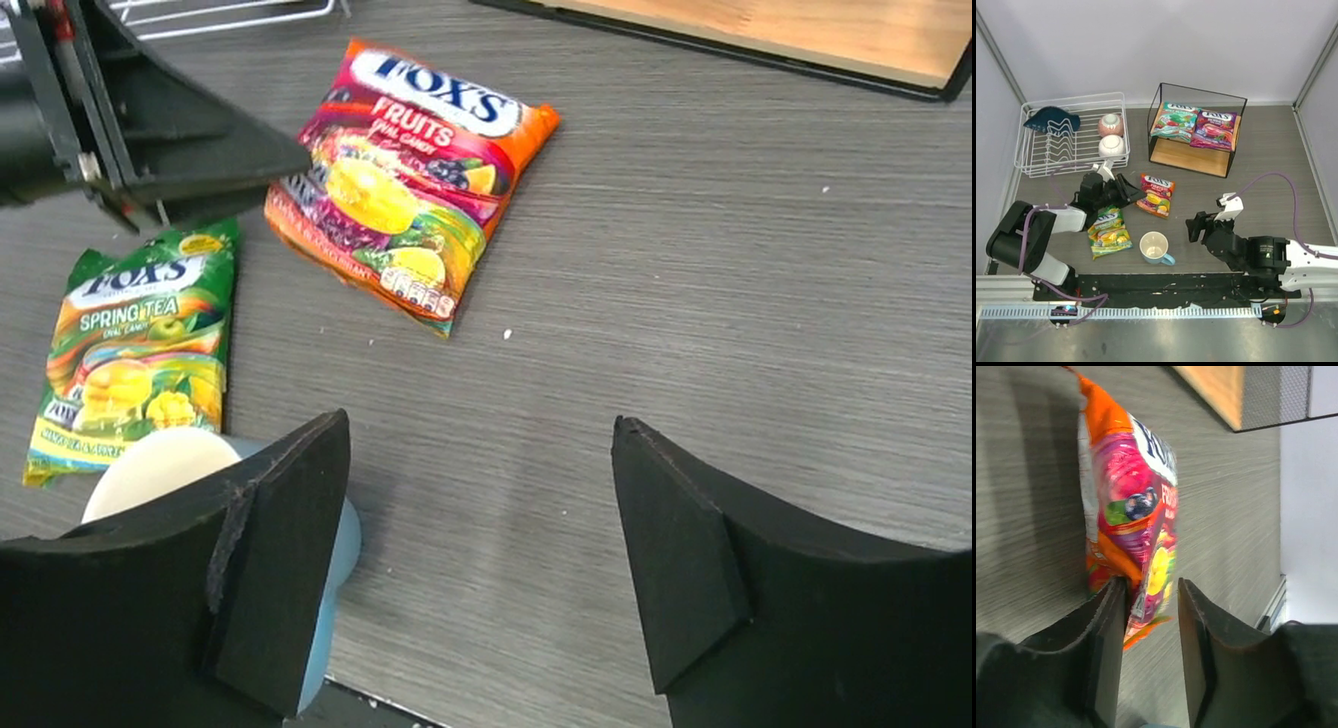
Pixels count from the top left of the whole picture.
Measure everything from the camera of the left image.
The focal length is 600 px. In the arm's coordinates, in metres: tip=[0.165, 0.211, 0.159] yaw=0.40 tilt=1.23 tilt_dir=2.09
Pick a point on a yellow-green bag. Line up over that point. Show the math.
Yellow-green bag: at (137, 342)
Going straight down, the gripper lands at: (582, 499)
Offset right in the image ~ -0.258 m
Offset up in the image ~ 0.096 m
Image right, in the arm's axes = (cos(yaw), sin(yaw)) = (cos(0.40), sin(0.40)) = (0.921, 0.389)
Image up, in the arm's axes = (-sin(yaw), cos(yaw)) = (-0.389, 0.921)
Move = offset right * image right + offset up * image up = -0.258 * (0.921, 0.389) + 0.096 * (-0.389, 0.921) = (-0.275, -0.012) m
New position = tip + move = (0.165, 0.211) + (-0.275, -0.012) = (-0.110, 0.199) m
Length of the move = sqrt((-0.275)**2 + (-0.012)**2) = 0.275 m
Lined up before moving (within 0.02 m)? 0.275 >= 0.02, so no
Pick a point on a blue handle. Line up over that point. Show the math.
Blue handle: at (347, 549)
Going straight down, the gripper lands at: (582, 499)
Offset right in the image ~ -0.111 m
Offset up in the image ~ -0.023 m
Image right, in the arm's axes = (cos(yaw), sin(yaw)) = (cos(0.40), sin(0.40)) = (0.921, 0.389)
Image up, in the arm's axes = (-sin(yaw), cos(yaw)) = (-0.389, 0.921)
Move = offset right * image right + offset up * image up = -0.111 * (0.921, 0.389) + (-0.023) * (-0.389, 0.921) = (-0.093, -0.064) m
New position = tip + move = (0.165, 0.211) + (-0.093, -0.064) = (0.072, 0.147) m
Length of the move = sqrt((-0.093)**2 + (-0.064)**2) = 0.113 m
Lined up before moving (within 0.02 m)? 0.113 >= 0.02, so no
